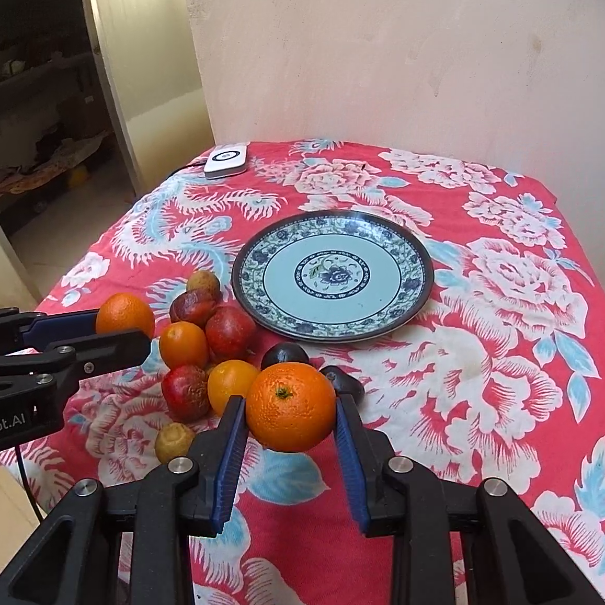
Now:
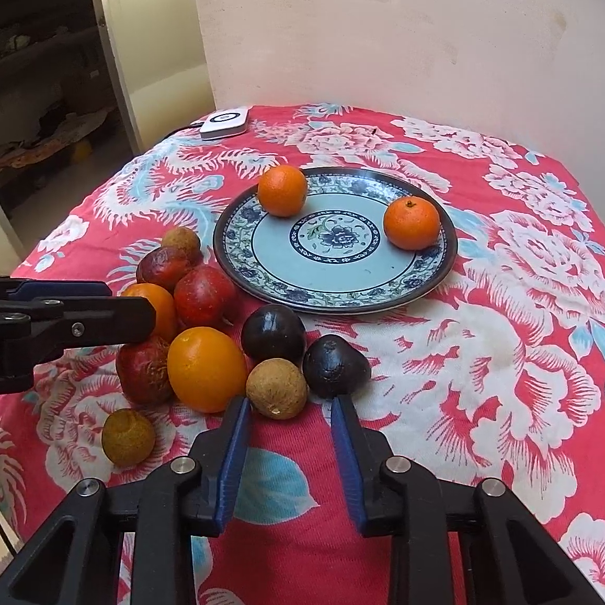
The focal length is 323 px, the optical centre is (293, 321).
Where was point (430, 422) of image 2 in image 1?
[413, 422]
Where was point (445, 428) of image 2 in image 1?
[425, 426]
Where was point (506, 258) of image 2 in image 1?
[479, 283]
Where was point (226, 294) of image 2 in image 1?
[250, 330]
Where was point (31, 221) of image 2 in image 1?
[34, 246]
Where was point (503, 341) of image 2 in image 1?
[472, 356]
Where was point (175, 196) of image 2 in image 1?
[189, 237]
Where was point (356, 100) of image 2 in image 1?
[346, 133]
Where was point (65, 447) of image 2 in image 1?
[117, 459]
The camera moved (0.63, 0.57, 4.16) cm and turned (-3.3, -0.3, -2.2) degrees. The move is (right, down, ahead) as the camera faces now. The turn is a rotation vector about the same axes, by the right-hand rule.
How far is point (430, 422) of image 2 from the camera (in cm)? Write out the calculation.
In image 1: (413, 422)
Lens distortion: too large to triangulate
Depth ≈ 12.1 cm
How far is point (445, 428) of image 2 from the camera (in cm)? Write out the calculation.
In image 1: (425, 426)
Lens distortion: too large to triangulate
Depth ≈ 11.8 cm
